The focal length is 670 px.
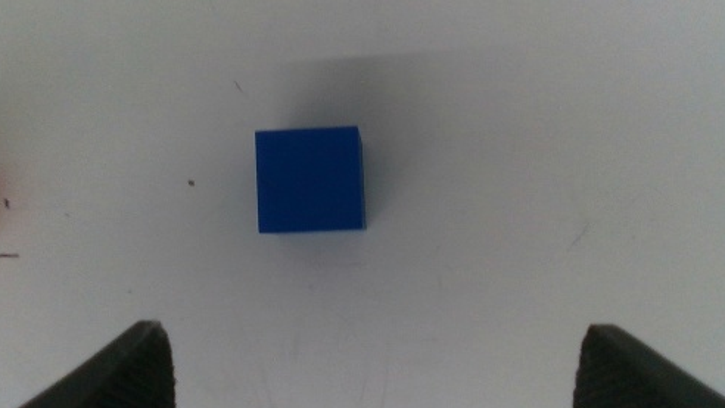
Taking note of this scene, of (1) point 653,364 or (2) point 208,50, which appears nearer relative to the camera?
(1) point 653,364

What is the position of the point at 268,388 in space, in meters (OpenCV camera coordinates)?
(-0.050, 0.099, 0.359)

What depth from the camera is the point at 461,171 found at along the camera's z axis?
1.183 feet

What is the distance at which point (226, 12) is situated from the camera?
0.37 metres

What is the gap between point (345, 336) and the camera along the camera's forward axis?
35.9 cm

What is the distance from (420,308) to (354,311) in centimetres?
3.5

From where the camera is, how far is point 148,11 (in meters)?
0.37

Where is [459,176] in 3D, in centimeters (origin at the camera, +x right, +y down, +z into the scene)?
(5.2, -1.5, 36.1)

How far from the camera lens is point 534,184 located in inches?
14.12

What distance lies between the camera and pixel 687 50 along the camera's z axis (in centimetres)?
35.8

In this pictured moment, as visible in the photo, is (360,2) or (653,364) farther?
(360,2)

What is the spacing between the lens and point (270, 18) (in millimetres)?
369

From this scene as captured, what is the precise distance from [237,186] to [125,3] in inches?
4.85

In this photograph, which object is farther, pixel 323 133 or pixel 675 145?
pixel 675 145

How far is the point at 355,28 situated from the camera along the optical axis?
1.204 feet

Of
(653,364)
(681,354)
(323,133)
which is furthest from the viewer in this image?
(681,354)

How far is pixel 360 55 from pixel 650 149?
16.1 centimetres

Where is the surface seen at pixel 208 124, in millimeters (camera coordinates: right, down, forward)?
(-86, -44, 368)

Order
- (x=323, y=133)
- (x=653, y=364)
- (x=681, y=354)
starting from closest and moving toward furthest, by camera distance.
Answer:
(x=653, y=364) → (x=323, y=133) → (x=681, y=354)

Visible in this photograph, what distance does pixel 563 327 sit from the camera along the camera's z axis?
355mm

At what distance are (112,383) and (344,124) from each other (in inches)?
11.11

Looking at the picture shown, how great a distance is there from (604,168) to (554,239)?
4.6cm

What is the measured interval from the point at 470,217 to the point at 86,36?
0.24 metres
